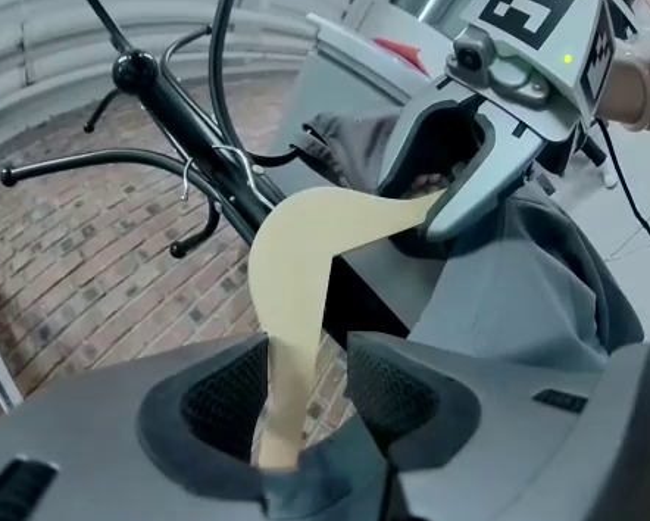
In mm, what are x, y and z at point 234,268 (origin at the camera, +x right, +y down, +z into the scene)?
(-272, 29, 642)

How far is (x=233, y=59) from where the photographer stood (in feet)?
3.53

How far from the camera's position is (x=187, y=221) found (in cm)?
62.7

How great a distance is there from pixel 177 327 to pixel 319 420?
0.45 metres

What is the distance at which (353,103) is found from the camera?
1.133 feet

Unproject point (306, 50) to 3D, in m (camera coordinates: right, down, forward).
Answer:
(-0.149, -2.048, 1.604)

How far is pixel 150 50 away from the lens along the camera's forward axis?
1.944ft

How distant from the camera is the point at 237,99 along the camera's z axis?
1058 mm

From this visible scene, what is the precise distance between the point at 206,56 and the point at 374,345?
1.63 meters

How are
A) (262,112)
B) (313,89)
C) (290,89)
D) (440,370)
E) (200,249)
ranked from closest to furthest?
1. (440,370)
2. (313,89)
3. (200,249)
4. (262,112)
5. (290,89)

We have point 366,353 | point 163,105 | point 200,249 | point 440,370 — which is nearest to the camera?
point 440,370

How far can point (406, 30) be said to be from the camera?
198.0 cm

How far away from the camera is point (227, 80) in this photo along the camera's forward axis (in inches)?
44.13

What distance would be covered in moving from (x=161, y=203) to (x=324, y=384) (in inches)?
29.70

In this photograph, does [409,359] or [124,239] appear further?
[124,239]

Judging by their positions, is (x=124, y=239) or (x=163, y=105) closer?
(x=163, y=105)

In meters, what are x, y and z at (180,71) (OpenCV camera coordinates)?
(-0.843, -1.082, 0.853)

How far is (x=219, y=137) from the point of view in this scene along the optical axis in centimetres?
17.0

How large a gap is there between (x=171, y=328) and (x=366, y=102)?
2.212 ft

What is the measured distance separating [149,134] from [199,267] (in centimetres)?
65.6

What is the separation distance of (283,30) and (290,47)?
0.24 m

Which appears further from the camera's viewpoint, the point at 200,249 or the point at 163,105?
the point at 200,249

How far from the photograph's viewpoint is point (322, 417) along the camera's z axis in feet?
1.86
